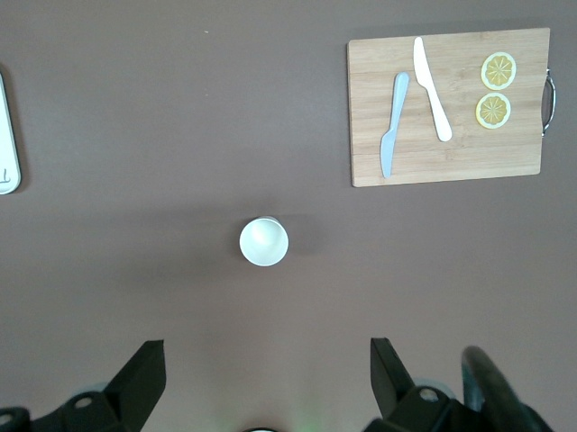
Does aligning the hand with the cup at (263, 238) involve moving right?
No
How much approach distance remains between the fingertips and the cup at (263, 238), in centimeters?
44.3 cm
